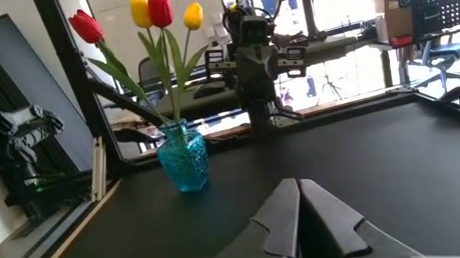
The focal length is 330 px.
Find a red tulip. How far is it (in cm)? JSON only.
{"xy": [159, 5], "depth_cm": 44.9}
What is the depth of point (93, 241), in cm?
51.3
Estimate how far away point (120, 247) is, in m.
0.475
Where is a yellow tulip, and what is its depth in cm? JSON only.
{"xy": [137, 1], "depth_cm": 45.3}
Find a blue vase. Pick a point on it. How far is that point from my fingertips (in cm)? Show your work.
Where the fingertips would meet: at (302, 192), depth ≈ 10.9 cm
Blue vase: at (181, 153), depth ≈ 56.7 cm
Ahead = object depth - fingertip depth = 56.7 - 10.9 = 45.8 cm
Right of the fingertips ≈ -16.6 cm
Down from the fingertips ≈ 1.0 cm
Distance = √(ahead² + right² + down²) = √(45.8² + (-16.6)² + 1.0²) = 48.7 cm
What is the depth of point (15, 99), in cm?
268.8
